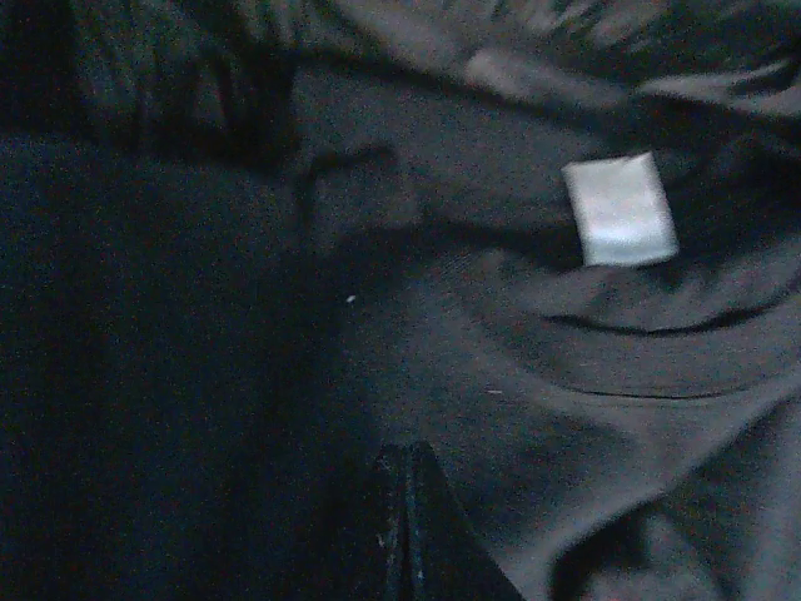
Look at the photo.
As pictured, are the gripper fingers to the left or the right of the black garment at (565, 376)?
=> Left.
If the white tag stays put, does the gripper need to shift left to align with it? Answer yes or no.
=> No.
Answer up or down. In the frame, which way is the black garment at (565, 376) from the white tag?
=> Down.
